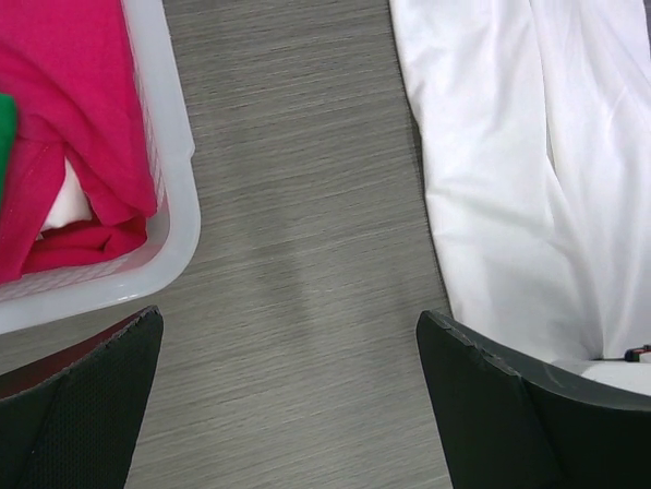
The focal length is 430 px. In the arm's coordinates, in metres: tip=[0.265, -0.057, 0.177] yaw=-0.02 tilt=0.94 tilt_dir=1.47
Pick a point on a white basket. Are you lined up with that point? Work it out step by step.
White basket: pixel (60, 294)
Spot straight below the gripper: (270, 303)
Gap right in the picture ≈ -0.101 m
Gap up in the picture ≈ 0.007 m
Picture right, in the arm's axes = (cos(yaw), sin(yaw)) = (cos(-0.02), sin(-0.02)) = (1.000, -0.020)
Picture up, in the arm's axes = (-sin(yaw), cos(yaw)) = (0.020, 1.000)
Move = gap right × picture right + gap up × picture up = -0.101 × (1.000, -0.020) + 0.007 × (0.020, 1.000) = (-0.101, 0.009) m
Goal = tip + move = (0.265, -0.057) + (-0.101, 0.009) = (0.164, -0.048) m
Length of the move = √((-0.101)² + 0.009²) = 0.101 m
Lined up (within 0.02 m)? 0.101 ≥ 0.02, so no
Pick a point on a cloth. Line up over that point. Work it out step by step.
Cloth: pixel (58, 55)
Spot straight below the gripper: (270, 303)
Gap right in the picture ≈ -0.110 m
Gap up in the picture ≈ 0.125 m
Picture right, in the arm's axes = (cos(yaw), sin(yaw)) = (cos(-0.02), sin(-0.02)) = (1.000, -0.020)
Picture up, in the arm's axes = (-sin(yaw), cos(yaw)) = (0.020, 1.000)
Move = gap right × picture right + gap up × picture up = -0.110 × (1.000, -0.020) + 0.125 × (0.020, 1.000) = (-0.107, 0.127) m
Goal = tip + move = (0.265, -0.057) + (-0.107, 0.127) = (0.158, 0.070) m
Length of the move = √((-0.107)² + 0.127²) = 0.166 m
Lined up already (within 0.02 m)? 0.166 ≥ 0.02, so no
